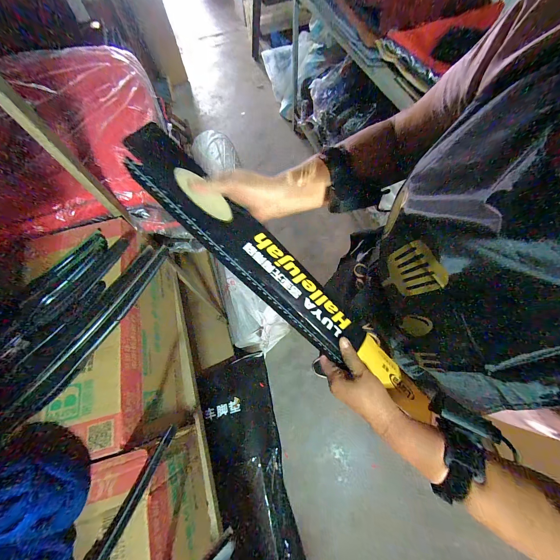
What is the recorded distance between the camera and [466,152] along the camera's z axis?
0.201 meters

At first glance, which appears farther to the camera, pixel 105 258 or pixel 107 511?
pixel 105 258

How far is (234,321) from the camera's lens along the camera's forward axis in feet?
3.331

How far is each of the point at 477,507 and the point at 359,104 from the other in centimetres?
148.1

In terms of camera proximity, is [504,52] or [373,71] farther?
[373,71]

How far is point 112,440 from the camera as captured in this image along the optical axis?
321 millimetres

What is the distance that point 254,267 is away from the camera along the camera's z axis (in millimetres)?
331

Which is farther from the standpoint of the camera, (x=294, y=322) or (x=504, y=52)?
(x=294, y=322)

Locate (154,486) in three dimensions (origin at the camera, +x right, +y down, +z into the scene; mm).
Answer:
(-168, 275, 320)

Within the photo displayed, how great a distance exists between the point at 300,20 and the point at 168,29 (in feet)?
3.414

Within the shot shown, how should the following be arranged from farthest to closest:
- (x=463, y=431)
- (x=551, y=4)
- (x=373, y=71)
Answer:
(x=373, y=71), (x=463, y=431), (x=551, y=4)

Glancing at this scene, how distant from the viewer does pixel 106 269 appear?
0.417m

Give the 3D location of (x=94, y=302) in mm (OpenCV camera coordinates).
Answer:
(-309, 37, 398)

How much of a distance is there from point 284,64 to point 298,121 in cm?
47.0

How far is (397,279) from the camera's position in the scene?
25.4 cm

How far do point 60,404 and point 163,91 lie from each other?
2.018 metres

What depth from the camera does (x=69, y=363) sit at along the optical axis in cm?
35.8

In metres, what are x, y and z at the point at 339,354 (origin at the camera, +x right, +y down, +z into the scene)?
(0.085, 0.107, 0.344)

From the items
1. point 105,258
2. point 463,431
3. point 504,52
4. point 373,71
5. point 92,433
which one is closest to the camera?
point 504,52

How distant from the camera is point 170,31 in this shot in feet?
6.183

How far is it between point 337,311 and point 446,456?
20.1 cm

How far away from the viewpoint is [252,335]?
0.987 metres

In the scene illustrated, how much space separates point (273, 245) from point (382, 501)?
126.0cm
